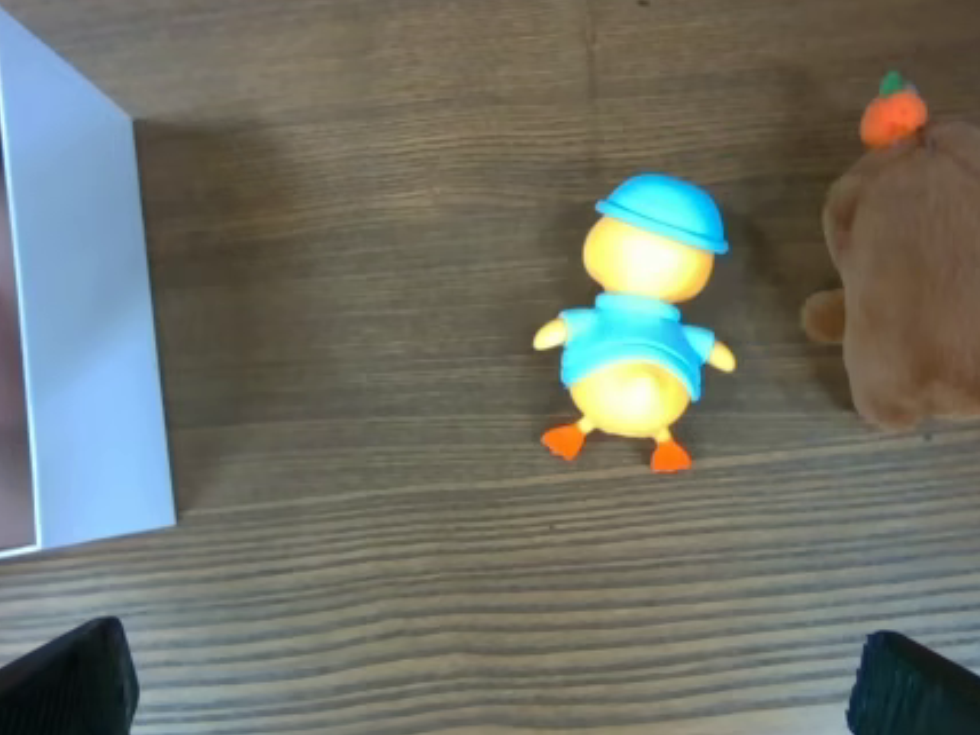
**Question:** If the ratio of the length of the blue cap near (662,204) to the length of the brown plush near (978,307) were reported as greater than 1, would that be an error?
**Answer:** Yes.

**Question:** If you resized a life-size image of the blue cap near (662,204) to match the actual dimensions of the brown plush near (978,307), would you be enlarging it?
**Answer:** Yes.

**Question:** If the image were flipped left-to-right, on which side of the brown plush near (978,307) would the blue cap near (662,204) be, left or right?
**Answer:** Right.

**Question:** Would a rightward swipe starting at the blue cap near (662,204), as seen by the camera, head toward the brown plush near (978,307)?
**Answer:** Yes.

